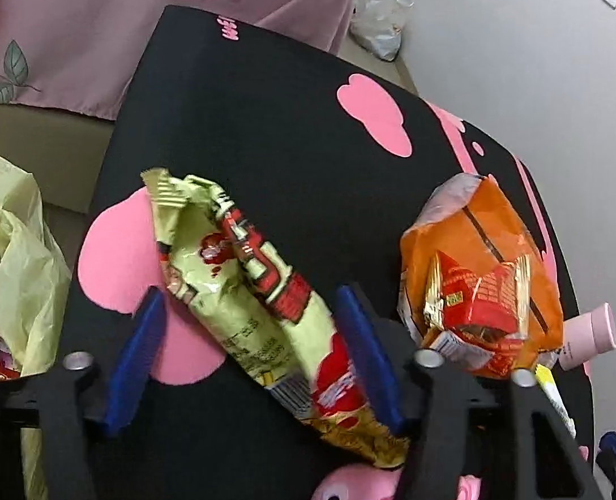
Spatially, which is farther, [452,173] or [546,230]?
[546,230]

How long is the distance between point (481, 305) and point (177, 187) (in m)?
0.141

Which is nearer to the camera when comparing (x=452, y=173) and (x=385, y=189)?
(x=385, y=189)

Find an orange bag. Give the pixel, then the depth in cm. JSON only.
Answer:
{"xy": [479, 266], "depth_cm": 16.7}

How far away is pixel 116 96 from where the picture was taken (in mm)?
335

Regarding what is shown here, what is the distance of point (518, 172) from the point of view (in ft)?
1.326

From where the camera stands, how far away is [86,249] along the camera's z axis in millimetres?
117

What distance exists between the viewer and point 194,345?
0.400ft

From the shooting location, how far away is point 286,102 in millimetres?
213

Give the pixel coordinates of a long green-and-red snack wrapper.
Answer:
(253, 299)

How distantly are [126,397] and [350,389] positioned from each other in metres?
0.064

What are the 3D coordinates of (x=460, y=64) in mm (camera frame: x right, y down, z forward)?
(628, -687, 1126)

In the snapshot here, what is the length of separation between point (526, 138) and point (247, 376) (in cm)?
104.1

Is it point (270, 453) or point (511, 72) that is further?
point (511, 72)

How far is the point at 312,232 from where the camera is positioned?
6.97 inches

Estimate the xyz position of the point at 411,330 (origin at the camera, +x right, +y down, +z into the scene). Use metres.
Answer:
(0.050, 0.039, 0.160)

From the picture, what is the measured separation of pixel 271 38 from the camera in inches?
9.57

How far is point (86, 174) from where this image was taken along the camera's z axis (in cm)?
44.2

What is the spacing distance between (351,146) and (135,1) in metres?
0.250
